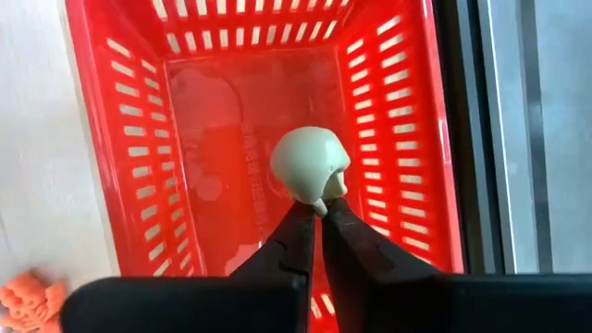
From the viewpoint of this shot, is the spot at pixel x=155, y=318 under 7 centimeters away?
Answer:
Yes
How far does the spot at pixel x=139, y=144 lie from the point of view of this shot in cm?
Answer:
10.5
Let me know the depth of the spot at pixel x=512, y=233. Report lengths in cm.
Answer:
16.5
From the camera, how far is the spot at pixel x=186, y=258 in cm?
Answer:
13.2
In terms of distance to the camera, which is greater: the spot at pixel x=441, y=30 or the spot at pixel x=435, y=101?
Answer:
spot at pixel x=441, y=30
Range to the spot at pixel x=435, y=208 in cm?
Answer:
11.6
How far apart are the spot at pixel x=512, y=233 and the spot at pixel x=441, y=30 in real space, point to point in cm?
Answer:
11.8
